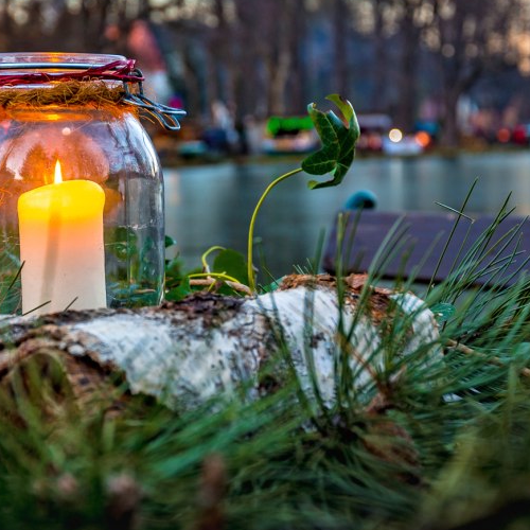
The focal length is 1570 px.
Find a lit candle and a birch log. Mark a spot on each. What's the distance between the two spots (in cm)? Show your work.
Lit candle: pixel (62, 246), depth ≈ 91.1 cm
Birch log: pixel (143, 346), depth ≈ 73.6 cm
Difference in the image plane ≈ 7.3 cm
Depth difference = 91.1 − 73.6 = 17.5 cm
Straight-line distance = √(difference in the image plane² + depth difference²) = √(7.3² + 17.5²) = 19.0 cm
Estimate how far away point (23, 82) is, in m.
0.951
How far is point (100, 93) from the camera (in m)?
0.972
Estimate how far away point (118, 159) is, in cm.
101.5
